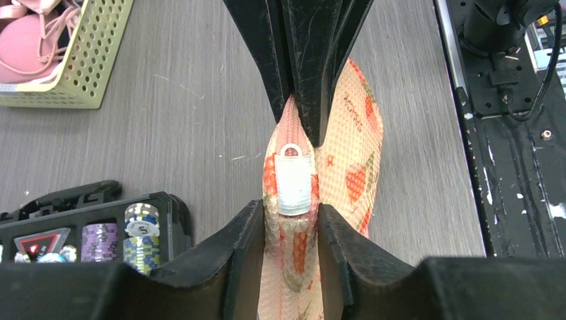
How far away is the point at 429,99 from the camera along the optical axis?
0.402 metres

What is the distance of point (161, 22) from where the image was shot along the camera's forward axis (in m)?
0.551

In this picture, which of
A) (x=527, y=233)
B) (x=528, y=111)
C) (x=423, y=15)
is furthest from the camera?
(x=423, y=15)

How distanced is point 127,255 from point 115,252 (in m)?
0.029

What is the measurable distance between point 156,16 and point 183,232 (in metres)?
0.361

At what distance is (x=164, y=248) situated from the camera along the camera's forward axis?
368 millimetres

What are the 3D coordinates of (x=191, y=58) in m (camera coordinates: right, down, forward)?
(-0.133, -0.149, 0.513)

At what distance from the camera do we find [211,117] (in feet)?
1.549

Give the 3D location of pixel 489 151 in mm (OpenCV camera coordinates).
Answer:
(226, -9, 366)

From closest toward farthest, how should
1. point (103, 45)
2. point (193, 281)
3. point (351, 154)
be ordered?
point (193, 281)
point (351, 154)
point (103, 45)

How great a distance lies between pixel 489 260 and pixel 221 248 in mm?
70

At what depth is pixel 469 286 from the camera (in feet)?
0.105

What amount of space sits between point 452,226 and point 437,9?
0.916 feet

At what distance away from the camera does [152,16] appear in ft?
1.837

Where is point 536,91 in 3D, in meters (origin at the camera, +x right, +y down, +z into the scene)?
(0.277, -0.075, 0.364)

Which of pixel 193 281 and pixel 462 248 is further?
pixel 462 248

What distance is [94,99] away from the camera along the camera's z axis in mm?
511

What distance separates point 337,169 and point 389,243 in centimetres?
23.6

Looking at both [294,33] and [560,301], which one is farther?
[294,33]

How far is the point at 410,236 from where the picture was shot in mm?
360

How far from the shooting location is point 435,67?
413mm

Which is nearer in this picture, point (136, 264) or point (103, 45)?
point (136, 264)
